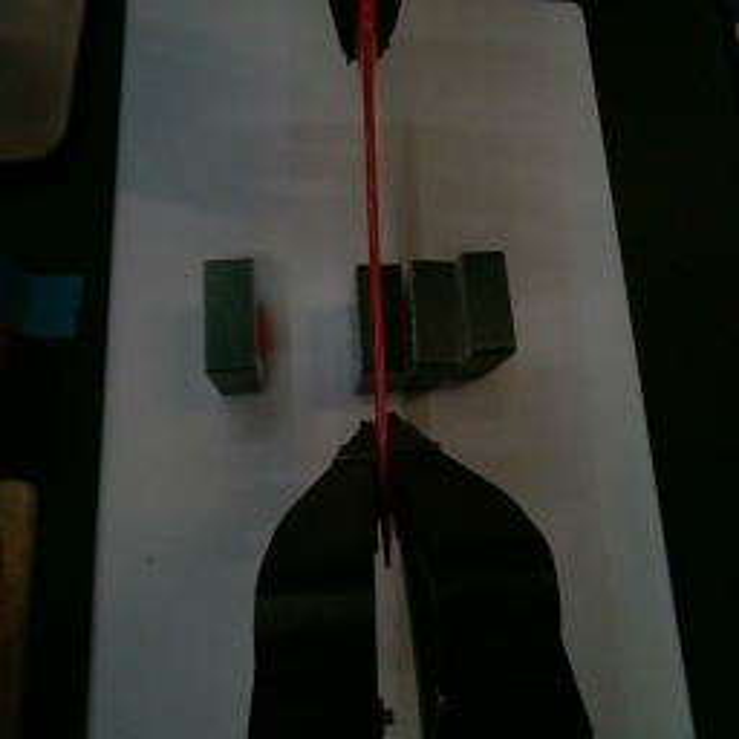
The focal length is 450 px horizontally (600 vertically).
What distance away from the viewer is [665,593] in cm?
19.6

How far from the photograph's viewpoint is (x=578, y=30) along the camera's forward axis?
0.837 feet

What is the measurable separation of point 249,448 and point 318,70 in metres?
0.15

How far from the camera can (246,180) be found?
219mm

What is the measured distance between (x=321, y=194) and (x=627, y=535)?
0.611 ft

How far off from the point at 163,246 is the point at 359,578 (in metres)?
0.18

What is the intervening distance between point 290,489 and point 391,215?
11.0 centimetres

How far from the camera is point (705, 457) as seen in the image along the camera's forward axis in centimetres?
21.2

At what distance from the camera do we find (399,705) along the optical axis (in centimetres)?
18.0

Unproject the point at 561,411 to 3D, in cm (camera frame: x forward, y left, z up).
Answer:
(20.7, -8.9, -1.4)

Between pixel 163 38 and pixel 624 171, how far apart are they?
0.841 ft

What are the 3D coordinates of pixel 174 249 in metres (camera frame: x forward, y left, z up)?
(0.210, 0.093, 0.043)

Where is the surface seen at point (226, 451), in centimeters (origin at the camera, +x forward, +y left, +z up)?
(19.3, 6.3, -2.6)

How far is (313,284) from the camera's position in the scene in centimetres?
21.1

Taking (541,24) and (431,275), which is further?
(541,24)

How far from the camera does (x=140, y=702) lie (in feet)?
0.57

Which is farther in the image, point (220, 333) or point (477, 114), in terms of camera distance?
point (477, 114)

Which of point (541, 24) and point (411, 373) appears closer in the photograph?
point (411, 373)

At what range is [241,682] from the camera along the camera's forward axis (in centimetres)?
17.6

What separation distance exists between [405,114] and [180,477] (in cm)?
17.5

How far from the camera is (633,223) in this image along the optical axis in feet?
0.77
